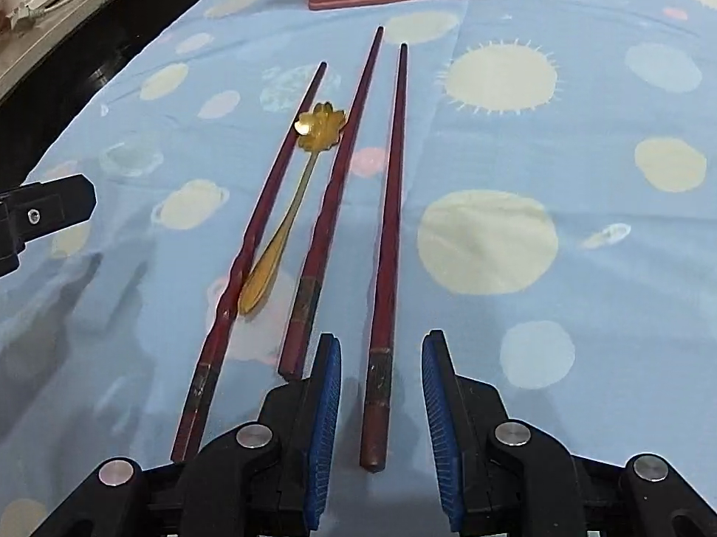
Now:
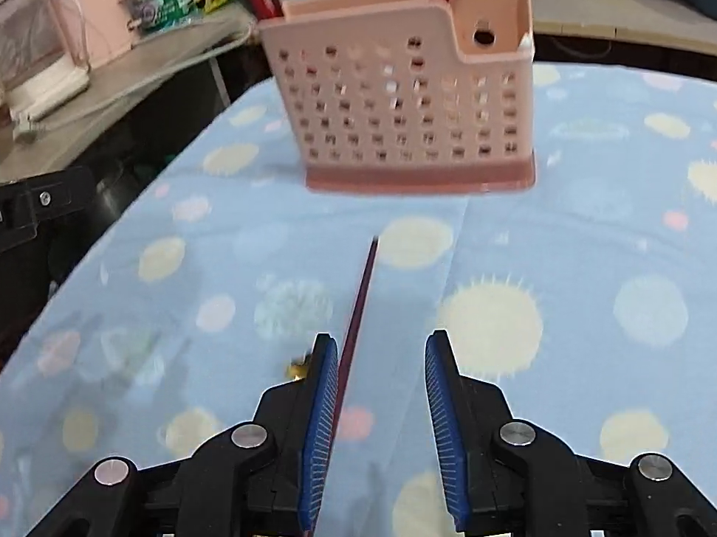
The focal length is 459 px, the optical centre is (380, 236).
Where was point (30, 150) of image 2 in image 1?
[29, 36]
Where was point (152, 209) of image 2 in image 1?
[155, 52]
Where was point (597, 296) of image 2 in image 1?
[607, 54]
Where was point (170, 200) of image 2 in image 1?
[173, 42]
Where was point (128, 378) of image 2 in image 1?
[126, 176]
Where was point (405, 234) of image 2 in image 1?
[411, 21]
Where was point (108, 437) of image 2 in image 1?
[100, 232]
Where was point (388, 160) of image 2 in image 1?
out of view
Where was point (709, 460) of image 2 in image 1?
out of view
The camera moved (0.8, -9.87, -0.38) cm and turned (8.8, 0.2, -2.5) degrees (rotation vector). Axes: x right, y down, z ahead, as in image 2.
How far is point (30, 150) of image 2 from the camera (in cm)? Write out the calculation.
Same point in image 1: (29, 36)
Lens distortion: too large to triangulate
Depth ≈ 43.2 cm
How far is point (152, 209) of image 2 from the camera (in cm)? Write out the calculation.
Same point in image 1: (155, 52)
Lens distortion: too large to triangulate
Depth ≈ 39.9 cm
